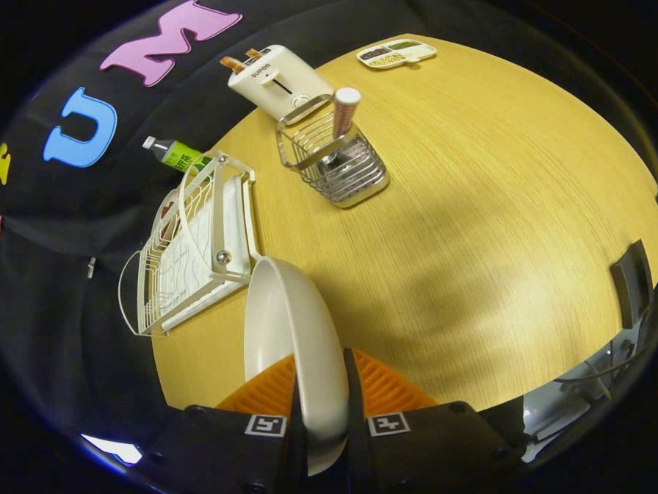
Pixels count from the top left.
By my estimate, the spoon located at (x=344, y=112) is 113 mm from the camera.
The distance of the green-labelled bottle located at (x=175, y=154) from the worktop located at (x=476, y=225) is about 517 mm.
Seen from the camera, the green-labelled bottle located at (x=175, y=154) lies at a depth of 380 mm.
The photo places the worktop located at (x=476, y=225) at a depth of 175 mm.
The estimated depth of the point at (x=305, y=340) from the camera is 100 mm.
